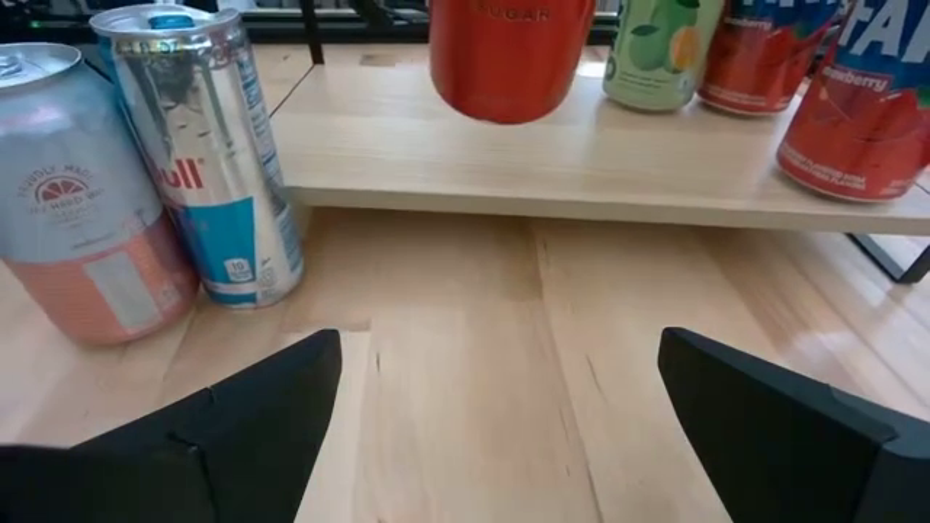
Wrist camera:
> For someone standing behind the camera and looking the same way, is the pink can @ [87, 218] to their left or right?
left
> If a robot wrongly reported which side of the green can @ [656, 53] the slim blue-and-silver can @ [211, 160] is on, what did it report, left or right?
right
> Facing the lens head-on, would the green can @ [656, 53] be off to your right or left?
left
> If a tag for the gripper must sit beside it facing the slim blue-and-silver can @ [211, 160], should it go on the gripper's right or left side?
left
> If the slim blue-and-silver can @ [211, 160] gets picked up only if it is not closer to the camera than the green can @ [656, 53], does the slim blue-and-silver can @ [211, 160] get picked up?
no
